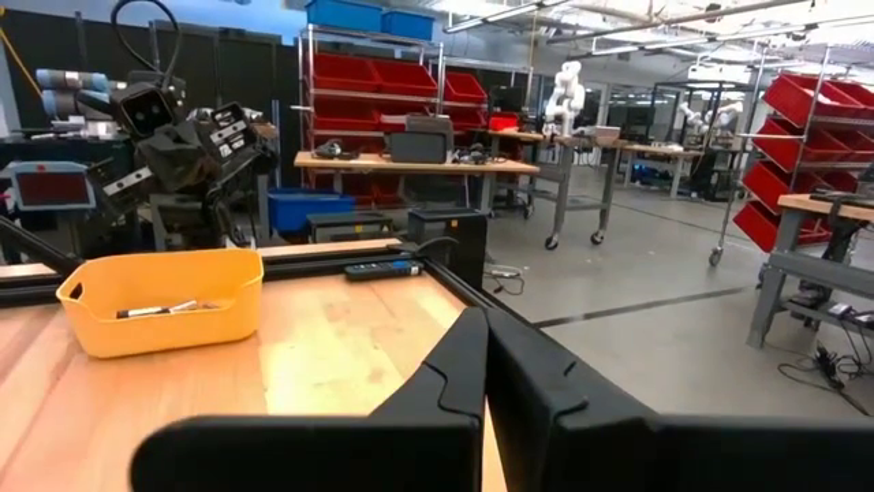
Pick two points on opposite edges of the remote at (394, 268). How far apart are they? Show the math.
Physical size ≈ 13.3 cm
Endpoints: (345, 273), (422, 266)
Apparent size = √((422 - 345)² + (273 - 266)²) = 77 px
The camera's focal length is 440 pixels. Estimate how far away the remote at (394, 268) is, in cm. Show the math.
Depth = focal length · physical size / apparent size = 440 · 13.3 / 77 = 76.0 cm
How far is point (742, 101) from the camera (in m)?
5.607
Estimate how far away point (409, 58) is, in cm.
375.6
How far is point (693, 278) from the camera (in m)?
3.421
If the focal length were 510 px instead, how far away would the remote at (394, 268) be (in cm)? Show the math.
Depth = focal length · physical size / apparent size = 510 · 13.3 / 77 = 88.1 cm
